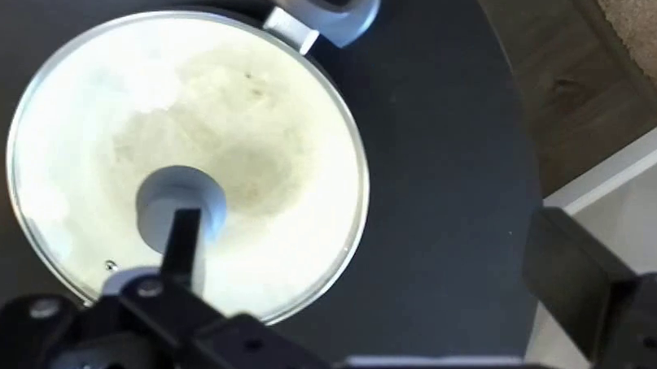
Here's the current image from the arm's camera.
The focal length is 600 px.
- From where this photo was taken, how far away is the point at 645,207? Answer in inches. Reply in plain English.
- Seen from the camera, the point at 645,207 lies at a depth of 46.8 in.
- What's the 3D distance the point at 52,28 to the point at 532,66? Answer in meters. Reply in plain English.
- From the point at 52,28 to the point at 532,66 it is 1.052 m.
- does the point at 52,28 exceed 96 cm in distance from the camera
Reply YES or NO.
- NO
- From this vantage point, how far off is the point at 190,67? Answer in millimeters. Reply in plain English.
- The distance between the lens and the point at 190,67 is 468 mm.
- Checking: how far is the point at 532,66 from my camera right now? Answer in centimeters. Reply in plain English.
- Along the camera's viewing axis, the point at 532,66 is 128.4 cm out.
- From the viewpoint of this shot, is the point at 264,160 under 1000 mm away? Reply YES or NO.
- YES
